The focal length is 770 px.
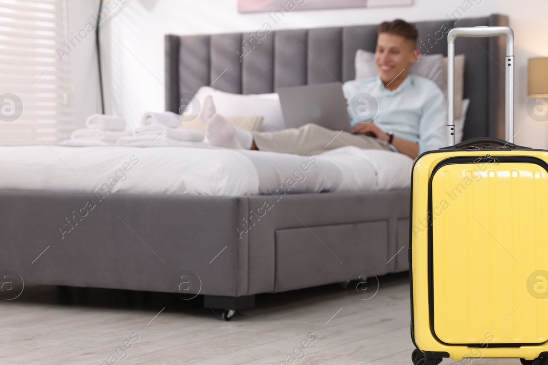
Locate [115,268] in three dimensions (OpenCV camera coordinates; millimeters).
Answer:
(-526, 286, 2541)

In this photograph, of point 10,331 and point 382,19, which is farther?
point 382,19

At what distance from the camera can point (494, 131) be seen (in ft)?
13.2

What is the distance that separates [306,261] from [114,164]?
74 cm

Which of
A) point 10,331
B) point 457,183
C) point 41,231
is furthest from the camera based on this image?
point 41,231

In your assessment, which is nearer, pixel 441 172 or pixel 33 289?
pixel 441 172

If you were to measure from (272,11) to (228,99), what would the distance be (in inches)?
31.2

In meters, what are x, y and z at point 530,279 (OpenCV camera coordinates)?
(0.56, 0.21, 1.66)

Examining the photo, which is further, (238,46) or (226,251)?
(238,46)

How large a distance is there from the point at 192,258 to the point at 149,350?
472 mm

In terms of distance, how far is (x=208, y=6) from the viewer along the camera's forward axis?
4.87 metres

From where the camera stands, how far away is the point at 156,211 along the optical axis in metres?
2.48

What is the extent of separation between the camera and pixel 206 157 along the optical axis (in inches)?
97.1

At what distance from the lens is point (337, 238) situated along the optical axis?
9.31 ft

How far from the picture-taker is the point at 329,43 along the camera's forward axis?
434 centimetres

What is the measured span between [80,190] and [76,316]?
44 centimetres

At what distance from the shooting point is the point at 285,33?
14.6 ft

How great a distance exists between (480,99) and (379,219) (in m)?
1.25

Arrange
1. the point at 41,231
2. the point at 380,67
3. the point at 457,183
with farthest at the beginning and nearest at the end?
the point at 380,67, the point at 41,231, the point at 457,183

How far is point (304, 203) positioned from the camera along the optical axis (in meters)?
2.66

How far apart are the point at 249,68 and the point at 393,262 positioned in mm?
1797

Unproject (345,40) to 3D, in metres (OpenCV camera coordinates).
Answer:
(0.40, -0.79, 4.29)

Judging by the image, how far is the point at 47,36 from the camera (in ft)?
15.7
